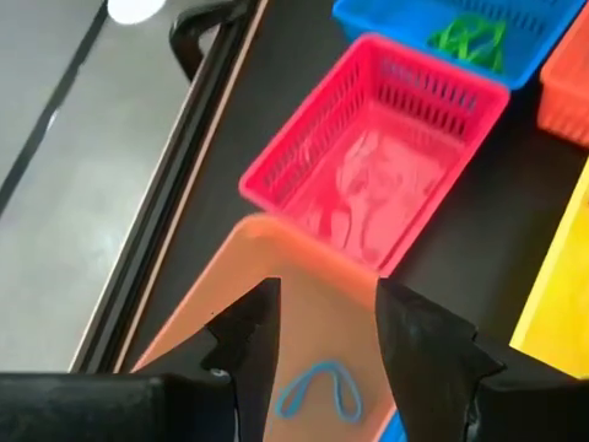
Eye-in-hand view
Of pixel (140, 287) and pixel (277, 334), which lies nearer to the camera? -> pixel (277, 334)
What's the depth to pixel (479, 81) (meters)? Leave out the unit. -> 0.258
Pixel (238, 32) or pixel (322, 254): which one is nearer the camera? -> pixel (322, 254)
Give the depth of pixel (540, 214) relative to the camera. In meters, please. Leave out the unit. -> 0.275
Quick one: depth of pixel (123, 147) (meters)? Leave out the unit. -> 1.410
